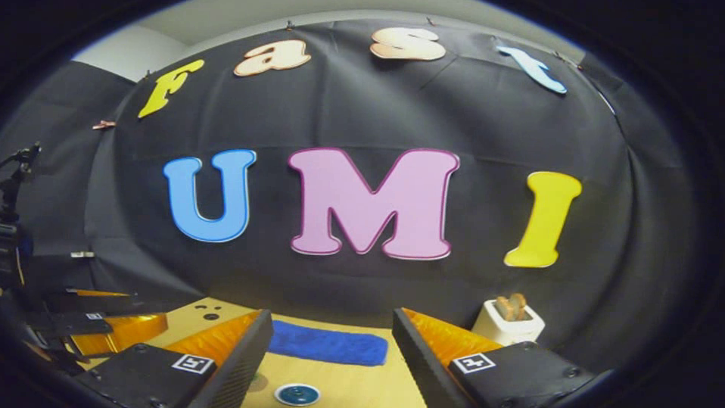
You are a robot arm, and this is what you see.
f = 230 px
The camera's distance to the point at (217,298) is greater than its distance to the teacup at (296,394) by 31.4 centimetres.
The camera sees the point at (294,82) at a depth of 50.5 centimetres.
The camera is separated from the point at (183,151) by 54.0 centimetres.
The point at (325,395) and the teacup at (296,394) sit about 6.7 centimetres from each other.
